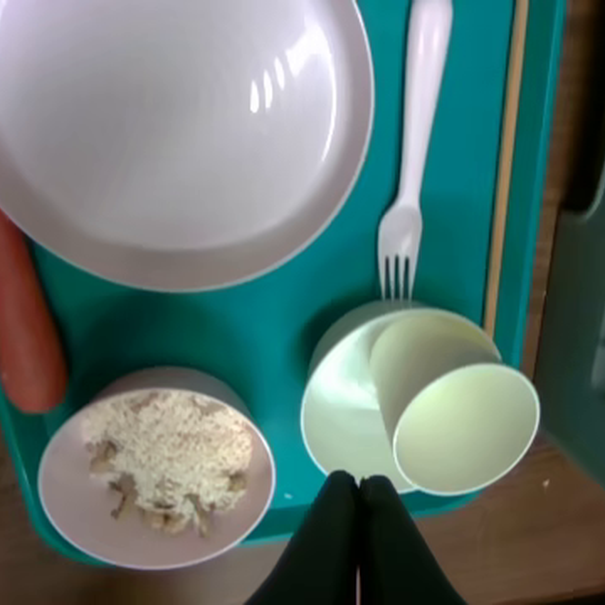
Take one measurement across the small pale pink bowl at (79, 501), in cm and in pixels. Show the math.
Actual size ≈ 12.1 cm
Edges: (76, 545), (244, 406)
Size in the image = sqrt((244 - 76)^2 + (545 - 406)^2) = 218 px
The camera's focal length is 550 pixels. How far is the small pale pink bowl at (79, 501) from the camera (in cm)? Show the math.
Depth = focal length * actual size / size in the image = 550 * 12.1 / 218 = 30.5 cm
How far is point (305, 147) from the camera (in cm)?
27.8
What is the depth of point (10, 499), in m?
0.329
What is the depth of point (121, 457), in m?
0.304
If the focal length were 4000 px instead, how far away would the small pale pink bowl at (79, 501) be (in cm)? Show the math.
Depth = focal length * actual size / size in the image = 4000 * 12.1 / 218 = 222.0 cm
